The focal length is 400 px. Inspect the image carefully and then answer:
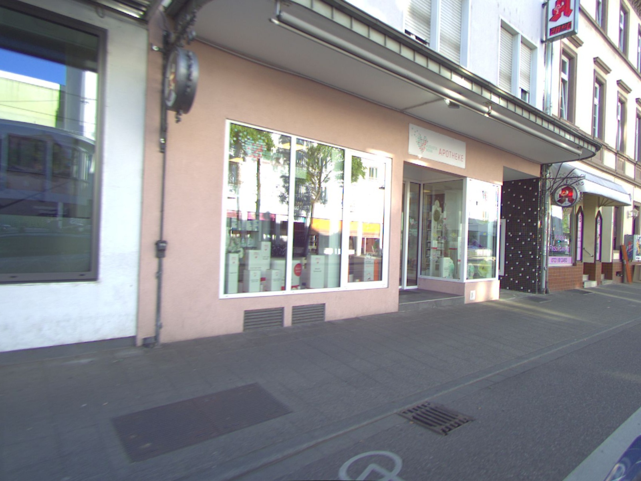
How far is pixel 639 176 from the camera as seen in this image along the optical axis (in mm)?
16783

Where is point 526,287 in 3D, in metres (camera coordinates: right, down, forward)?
(5.87, 1.30, 11.14)

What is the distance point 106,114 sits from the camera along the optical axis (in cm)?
429

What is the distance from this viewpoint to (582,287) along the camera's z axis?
12.4 metres

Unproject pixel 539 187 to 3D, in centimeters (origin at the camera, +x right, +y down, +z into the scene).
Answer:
(613, -143, 1091)

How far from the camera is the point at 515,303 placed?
29.1ft

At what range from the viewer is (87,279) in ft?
13.9

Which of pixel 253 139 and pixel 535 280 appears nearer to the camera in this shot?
pixel 253 139

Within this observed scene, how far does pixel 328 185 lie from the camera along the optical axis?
6.41 metres

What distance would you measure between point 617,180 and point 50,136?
1501 cm

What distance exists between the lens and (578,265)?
41.2ft

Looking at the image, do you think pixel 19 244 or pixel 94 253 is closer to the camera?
pixel 19 244

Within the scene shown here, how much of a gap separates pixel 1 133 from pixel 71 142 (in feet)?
1.91

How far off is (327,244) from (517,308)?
15.4ft

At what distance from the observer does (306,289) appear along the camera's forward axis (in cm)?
601

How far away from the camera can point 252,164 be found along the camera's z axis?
1017 centimetres

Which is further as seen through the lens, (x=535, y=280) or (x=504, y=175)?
(x=535, y=280)

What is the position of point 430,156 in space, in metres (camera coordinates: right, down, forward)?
(2.17, -1.59, 7.69)

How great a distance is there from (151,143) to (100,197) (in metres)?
0.79

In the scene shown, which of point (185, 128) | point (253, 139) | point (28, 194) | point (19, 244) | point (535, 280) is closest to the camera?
point (19, 244)

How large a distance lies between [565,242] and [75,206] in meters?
13.5

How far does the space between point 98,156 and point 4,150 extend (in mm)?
845

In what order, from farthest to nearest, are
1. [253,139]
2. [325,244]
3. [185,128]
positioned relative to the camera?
[325,244] > [253,139] > [185,128]
